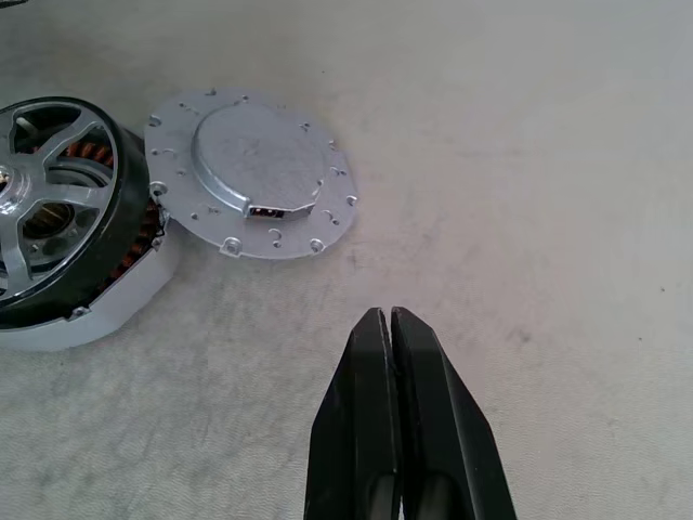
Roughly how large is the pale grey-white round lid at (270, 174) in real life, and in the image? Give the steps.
True size ≈ 9.1 cm
Edge pixels: (149, 174), (350, 174)
Size in the image = 350 - 149 = 201 px
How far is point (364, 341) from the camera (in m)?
0.08
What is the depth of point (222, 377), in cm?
16.4
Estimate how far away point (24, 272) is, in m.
0.14
